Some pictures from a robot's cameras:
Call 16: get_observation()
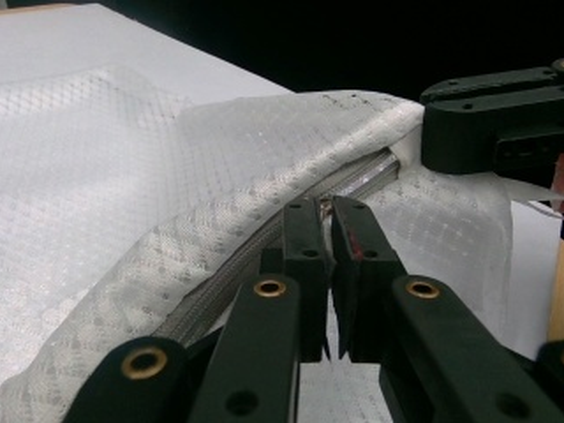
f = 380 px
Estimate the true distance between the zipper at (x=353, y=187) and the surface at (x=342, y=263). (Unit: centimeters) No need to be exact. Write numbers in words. five centimetres
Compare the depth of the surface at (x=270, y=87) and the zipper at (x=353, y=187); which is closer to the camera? the zipper at (x=353, y=187)
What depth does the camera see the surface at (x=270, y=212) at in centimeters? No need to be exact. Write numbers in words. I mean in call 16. eleven centimetres
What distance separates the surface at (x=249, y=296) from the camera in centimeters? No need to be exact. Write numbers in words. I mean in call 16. seven centimetres
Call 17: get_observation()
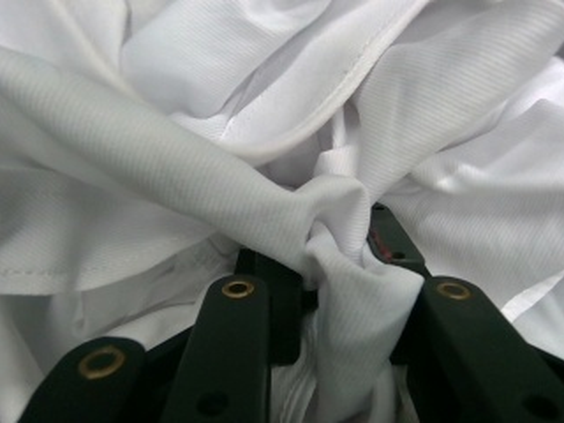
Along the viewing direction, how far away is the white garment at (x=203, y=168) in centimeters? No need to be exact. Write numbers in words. seven centimetres
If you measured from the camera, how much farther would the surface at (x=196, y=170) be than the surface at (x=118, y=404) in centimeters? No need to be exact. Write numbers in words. two centimetres
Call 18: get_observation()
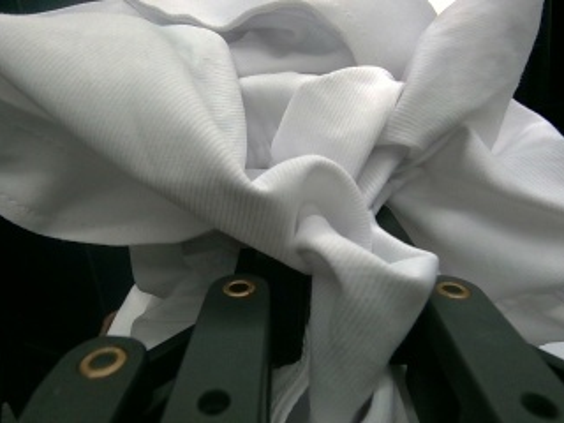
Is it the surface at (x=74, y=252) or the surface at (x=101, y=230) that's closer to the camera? the surface at (x=101, y=230)
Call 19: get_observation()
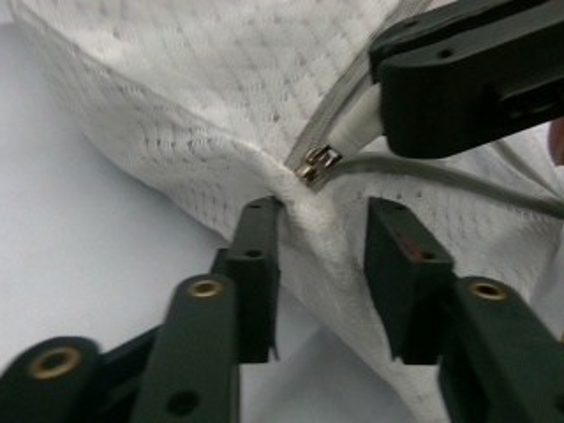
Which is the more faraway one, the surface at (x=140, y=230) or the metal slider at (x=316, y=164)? the surface at (x=140, y=230)
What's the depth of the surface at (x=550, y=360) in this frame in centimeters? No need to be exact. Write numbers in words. five centimetres
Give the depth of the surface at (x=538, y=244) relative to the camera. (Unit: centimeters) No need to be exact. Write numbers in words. eighteen centimetres
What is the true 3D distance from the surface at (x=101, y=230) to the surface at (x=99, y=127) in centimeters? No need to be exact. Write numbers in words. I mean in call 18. three centimetres
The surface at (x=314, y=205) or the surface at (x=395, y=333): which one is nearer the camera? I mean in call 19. the surface at (x=395, y=333)
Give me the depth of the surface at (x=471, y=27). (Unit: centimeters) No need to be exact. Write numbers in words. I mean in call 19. eight centimetres
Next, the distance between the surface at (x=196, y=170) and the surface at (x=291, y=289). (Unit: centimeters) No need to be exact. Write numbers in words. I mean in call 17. three centimetres
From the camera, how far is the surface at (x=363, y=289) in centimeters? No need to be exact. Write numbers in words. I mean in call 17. seven centimetres
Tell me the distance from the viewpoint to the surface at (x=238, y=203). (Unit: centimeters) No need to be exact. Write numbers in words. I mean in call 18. seven centimetres
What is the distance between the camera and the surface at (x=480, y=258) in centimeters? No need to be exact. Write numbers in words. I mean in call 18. ten centimetres
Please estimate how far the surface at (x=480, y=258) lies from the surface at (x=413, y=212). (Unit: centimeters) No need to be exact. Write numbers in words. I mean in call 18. two centimetres
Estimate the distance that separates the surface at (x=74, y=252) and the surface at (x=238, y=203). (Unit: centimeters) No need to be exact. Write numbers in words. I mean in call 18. one hundred twenty-seven centimetres
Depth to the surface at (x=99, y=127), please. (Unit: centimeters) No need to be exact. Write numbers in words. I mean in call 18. seven centimetres
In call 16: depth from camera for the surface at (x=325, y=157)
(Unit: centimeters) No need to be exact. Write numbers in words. twelve centimetres
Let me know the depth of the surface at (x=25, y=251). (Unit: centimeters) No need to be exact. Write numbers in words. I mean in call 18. one hundred sixteen centimetres
